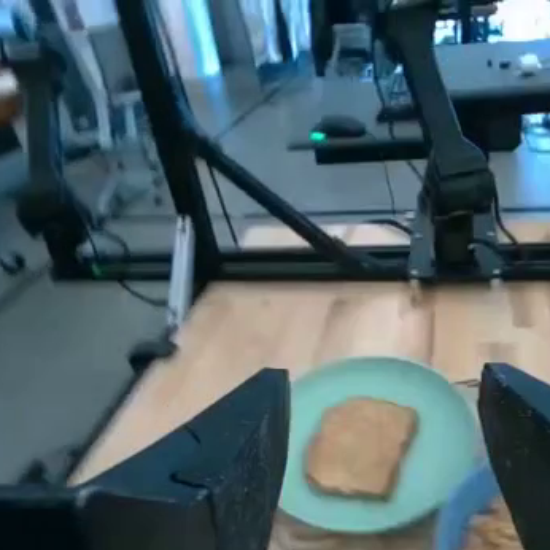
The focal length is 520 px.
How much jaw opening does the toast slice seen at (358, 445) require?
8 cm.
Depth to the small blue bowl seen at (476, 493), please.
36 cm.
